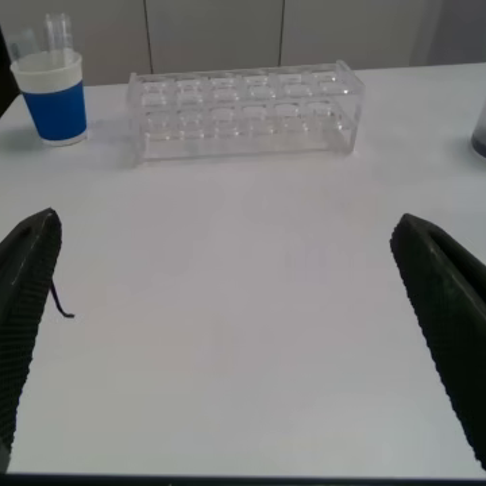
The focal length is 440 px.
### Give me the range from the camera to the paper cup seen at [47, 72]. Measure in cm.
Looks like 46.3 cm.

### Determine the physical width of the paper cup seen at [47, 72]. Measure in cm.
roughly 6.3 cm

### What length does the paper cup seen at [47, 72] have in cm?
Somewhere around 10.3 cm.

